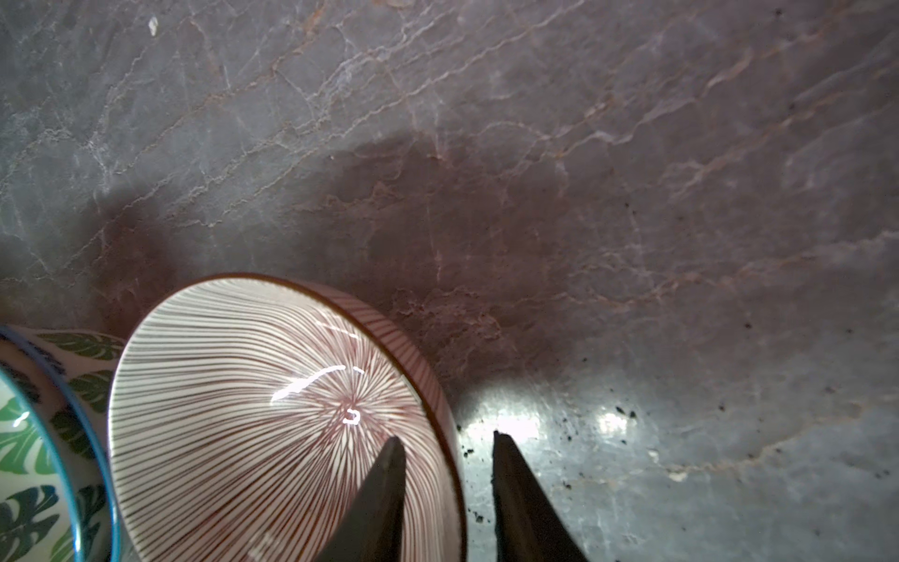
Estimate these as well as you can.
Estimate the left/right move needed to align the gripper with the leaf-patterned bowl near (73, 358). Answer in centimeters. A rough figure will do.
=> 14 to the left
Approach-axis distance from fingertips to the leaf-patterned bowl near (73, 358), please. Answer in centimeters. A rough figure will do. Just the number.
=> 3
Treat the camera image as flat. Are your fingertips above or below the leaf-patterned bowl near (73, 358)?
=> below
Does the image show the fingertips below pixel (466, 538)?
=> no
